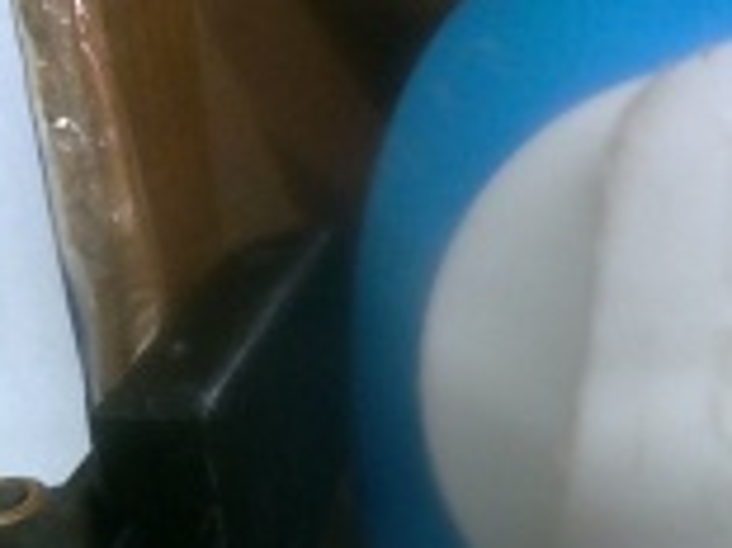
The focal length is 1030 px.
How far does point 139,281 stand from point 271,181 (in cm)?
4.3

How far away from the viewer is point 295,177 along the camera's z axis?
13.4cm

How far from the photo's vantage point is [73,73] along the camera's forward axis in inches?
3.43

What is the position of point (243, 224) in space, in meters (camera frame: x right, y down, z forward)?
(-0.011, -0.005, 0.100)

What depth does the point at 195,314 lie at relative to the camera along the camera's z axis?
81mm

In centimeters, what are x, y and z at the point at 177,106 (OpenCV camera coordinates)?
(-1.8, -1.6, 10.3)

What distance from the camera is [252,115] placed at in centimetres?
12.5

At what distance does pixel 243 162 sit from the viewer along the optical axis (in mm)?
112

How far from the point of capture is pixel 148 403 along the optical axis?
6.8 cm

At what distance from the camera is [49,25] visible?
0.283 ft

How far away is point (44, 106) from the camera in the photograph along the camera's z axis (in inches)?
3.43
